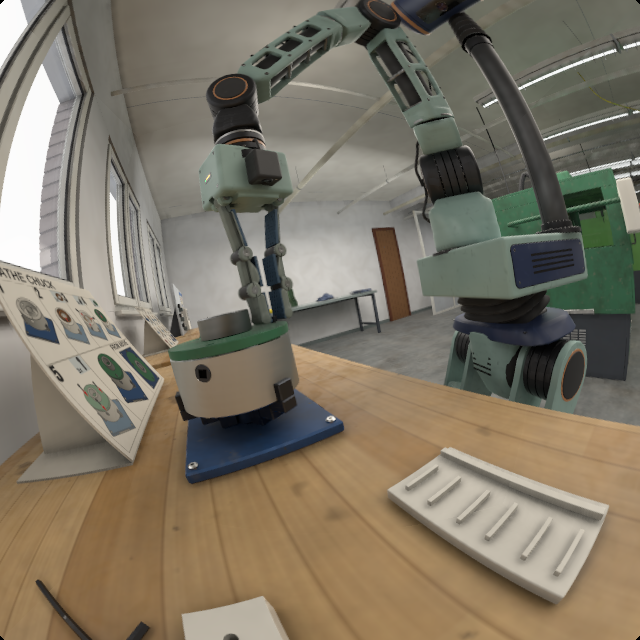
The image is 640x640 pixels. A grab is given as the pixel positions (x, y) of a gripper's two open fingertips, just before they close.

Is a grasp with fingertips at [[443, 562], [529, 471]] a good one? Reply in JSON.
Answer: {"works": true}

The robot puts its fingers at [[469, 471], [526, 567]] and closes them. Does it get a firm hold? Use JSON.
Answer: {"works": false, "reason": "too_narrow"}

